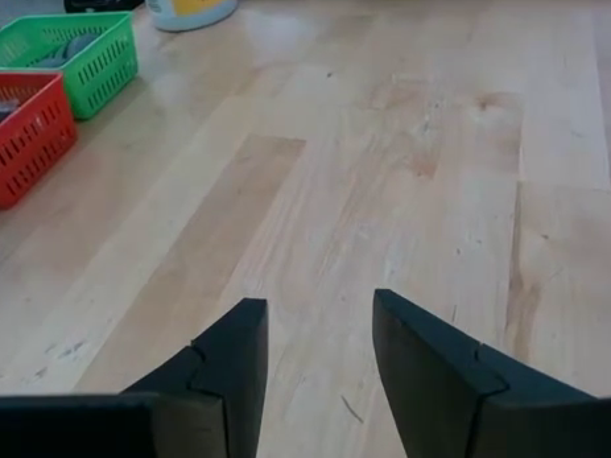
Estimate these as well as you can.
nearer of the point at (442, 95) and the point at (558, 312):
the point at (558, 312)
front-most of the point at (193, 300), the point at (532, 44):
the point at (193, 300)
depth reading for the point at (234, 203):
28 cm
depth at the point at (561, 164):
27 cm
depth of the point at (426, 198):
27 cm
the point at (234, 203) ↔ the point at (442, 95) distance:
19 cm
